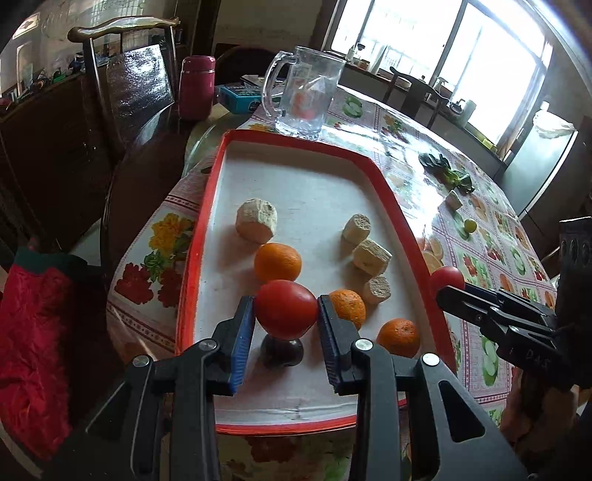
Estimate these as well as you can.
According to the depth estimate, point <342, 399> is 131 mm from the camera.
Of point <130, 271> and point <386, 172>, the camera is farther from point <386, 172>.
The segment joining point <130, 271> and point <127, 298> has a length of 23 mm.
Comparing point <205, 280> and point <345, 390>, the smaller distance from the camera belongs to point <345, 390>.
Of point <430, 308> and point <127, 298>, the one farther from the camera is point <430, 308>.
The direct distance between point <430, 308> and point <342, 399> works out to 117 mm.
